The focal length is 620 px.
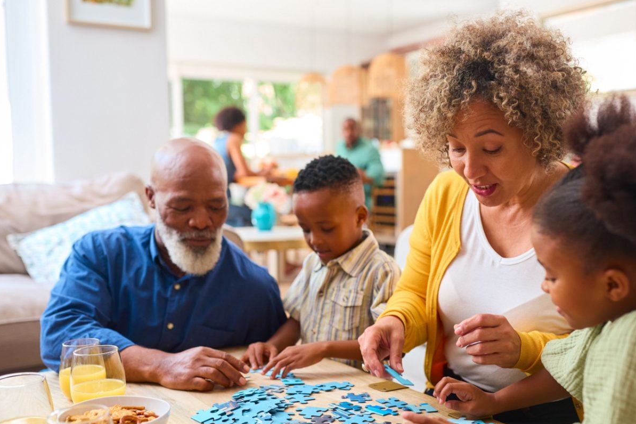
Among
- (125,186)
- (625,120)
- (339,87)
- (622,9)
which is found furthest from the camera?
(339,87)

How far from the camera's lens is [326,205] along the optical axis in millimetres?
1848

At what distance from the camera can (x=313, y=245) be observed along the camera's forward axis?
6.13 ft

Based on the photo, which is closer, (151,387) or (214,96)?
(151,387)

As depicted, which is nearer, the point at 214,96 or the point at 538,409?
the point at 538,409

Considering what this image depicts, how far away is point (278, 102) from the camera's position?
413 inches

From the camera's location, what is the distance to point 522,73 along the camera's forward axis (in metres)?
1.31

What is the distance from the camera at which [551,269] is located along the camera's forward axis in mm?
895

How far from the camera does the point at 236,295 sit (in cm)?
185

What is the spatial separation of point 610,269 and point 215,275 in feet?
4.06

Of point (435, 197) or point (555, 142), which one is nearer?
point (555, 142)

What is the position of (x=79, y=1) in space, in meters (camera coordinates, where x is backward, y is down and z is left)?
(-3.72, -1.27, 1.45)

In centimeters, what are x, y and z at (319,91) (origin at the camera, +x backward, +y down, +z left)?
(-1069, -210, -2)

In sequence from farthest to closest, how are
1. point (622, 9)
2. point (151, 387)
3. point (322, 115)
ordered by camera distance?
1. point (322, 115)
2. point (622, 9)
3. point (151, 387)

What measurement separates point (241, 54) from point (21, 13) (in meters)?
6.14

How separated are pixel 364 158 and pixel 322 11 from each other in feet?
10.9

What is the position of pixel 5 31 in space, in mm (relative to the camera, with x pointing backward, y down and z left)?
(-3802, -1114, 1930)

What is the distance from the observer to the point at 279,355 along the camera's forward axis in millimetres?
1501

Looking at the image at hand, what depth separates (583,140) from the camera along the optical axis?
0.89m

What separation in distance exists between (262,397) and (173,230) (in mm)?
665

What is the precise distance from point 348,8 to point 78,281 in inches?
321

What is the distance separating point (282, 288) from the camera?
5.69 meters

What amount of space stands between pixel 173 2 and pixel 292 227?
4.94 meters
